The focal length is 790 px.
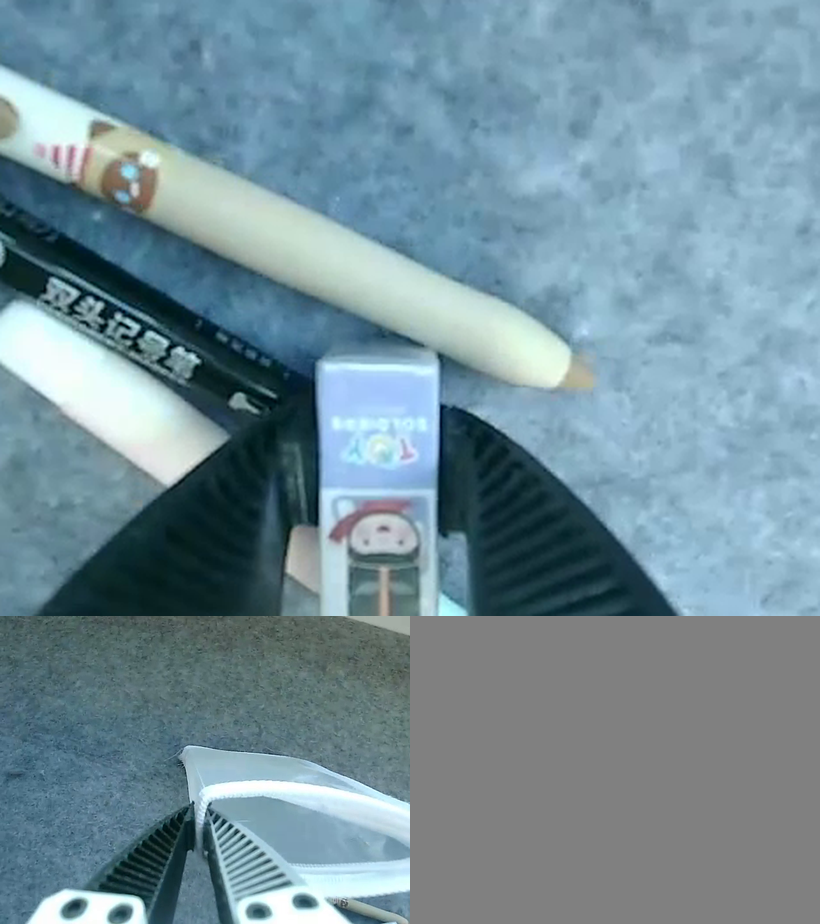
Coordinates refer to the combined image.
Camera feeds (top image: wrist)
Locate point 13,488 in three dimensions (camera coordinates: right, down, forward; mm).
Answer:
(-72, 33, 146)

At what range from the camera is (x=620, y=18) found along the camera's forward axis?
106mm

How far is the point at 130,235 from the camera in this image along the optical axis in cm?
12.4

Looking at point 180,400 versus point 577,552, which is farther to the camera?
point 180,400

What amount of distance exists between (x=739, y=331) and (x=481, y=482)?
0.049m

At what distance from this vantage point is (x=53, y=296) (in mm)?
120

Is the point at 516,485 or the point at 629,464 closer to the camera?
the point at 516,485

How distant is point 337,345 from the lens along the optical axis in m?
0.124

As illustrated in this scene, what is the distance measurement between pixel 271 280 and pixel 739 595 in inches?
3.91

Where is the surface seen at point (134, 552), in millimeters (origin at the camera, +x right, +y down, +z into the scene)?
(-32, 28, 92)

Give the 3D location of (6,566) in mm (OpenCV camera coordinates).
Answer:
(-77, 49, 154)

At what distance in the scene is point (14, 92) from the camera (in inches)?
4.26

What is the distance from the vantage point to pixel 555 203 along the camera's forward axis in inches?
4.60

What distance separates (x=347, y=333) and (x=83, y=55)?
57 mm

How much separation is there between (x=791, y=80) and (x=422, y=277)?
0.057m

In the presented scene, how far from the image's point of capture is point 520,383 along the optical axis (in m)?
0.120

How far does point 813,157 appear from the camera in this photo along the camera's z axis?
0.367 feet

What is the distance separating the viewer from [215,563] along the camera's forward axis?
0.094 meters

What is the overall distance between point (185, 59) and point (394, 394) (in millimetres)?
56

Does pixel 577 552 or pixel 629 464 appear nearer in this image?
pixel 577 552

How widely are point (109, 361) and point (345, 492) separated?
4.5cm
